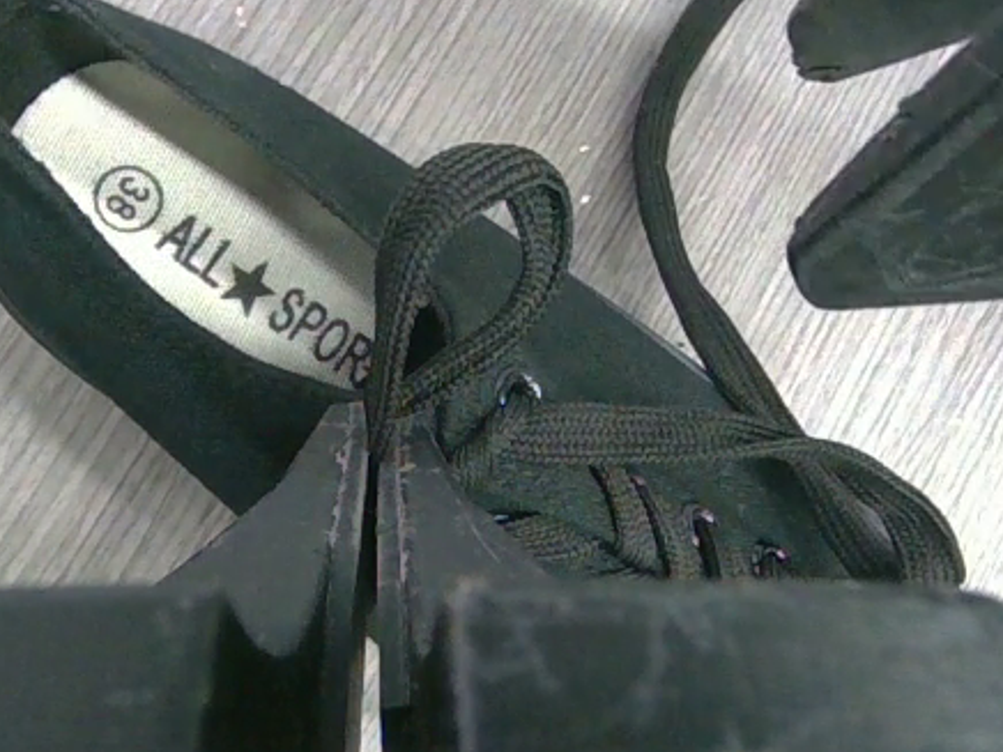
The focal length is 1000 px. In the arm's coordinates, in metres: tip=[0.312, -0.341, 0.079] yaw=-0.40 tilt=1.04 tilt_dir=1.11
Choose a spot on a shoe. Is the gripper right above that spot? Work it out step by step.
Shoe: at (201, 249)
Going straight down, the gripper lands at: (336, 444)
Error right in the image ≈ -0.026 m
Error up in the image ≈ 0.031 m
Image right, in the arm's axes = (cos(yaw), sin(yaw)) = (cos(-0.40), sin(-0.40)) = (0.921, -0.389)
Image up, in the arm's axes = (-sin(yaw), cos(yaw)) = (0.389, 0.921)
Move = error right · image right + error up · image up = -0.026 · (0.921, -0.389) + 0.031 · (0.389, 0.921) = (-0.012, 0.039) m
New position = tip + move = (0.312, -0.341) + (-0.012, 0.039) = (0.300, -0.302) m
Distance to move = √((-0.012)² + 0.039²) = 0.041 m
Lined up (within 0.02 m)? 0.041 ≥ 0.02, so no
